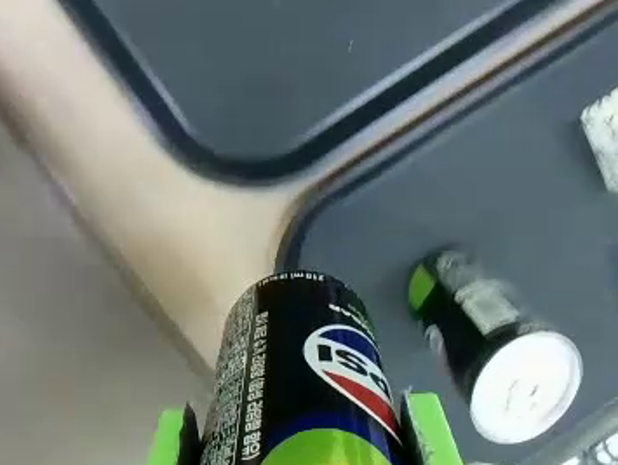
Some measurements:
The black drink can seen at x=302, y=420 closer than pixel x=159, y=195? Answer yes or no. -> yes
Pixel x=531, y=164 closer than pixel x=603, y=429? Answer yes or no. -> yes
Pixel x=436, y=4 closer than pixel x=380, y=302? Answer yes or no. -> yes
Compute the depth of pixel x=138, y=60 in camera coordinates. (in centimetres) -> approximately 30.5 cm
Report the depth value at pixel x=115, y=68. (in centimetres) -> approximately 30.1 cm
